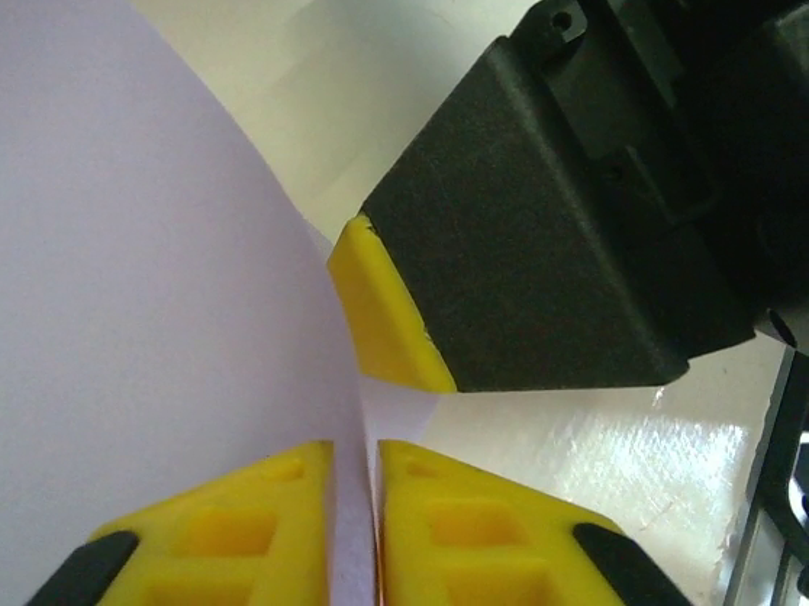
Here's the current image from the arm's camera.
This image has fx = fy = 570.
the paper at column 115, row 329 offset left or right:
Left: 2 in
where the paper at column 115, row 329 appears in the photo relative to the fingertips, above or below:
Above
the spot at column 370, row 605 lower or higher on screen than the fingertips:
Lower
